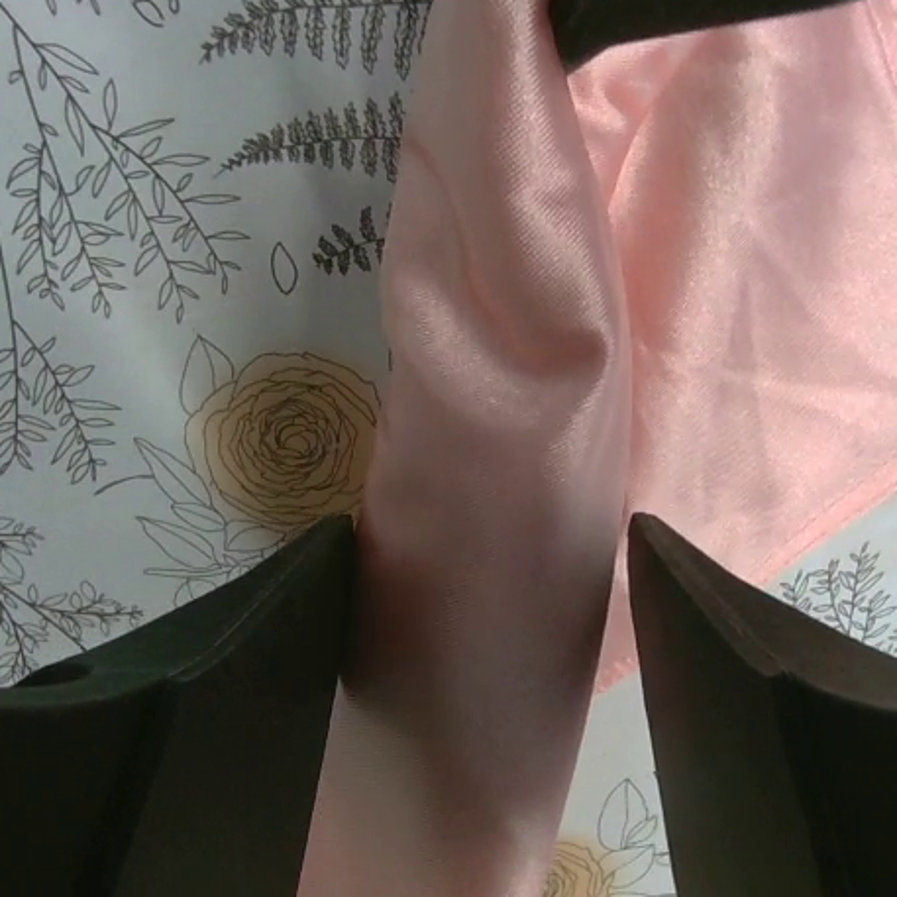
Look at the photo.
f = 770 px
Still short of the salmon-pink satin napkin at (713, 279) after the jaws advance 0.03 m straight ahead? Yes
In the left-right direction, how far is the salmon-pink satin napkin at (713, 279) from the fingers? A rough figure will do. Right by 0.04 m
